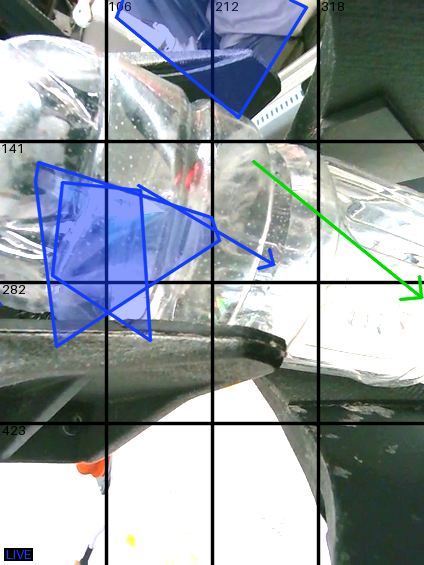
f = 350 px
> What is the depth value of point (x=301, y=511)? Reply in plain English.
I'd estimate 16.0 inches.
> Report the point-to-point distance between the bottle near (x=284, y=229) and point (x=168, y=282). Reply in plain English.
Close to 1.0 inches.
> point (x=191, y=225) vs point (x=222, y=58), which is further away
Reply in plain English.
Point (x=222, y=58), I'd say.
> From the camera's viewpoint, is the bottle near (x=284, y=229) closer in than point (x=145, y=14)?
Yes.
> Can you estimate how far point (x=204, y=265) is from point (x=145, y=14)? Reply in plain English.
Roughly 53.0 inches in a straight line.
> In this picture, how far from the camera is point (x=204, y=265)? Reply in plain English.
The depth is 2.5 inches.
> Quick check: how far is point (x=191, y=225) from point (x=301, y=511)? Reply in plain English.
About 18.0 inches, straight-line.
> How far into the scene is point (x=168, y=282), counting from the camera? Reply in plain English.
That's 2.5 inches.
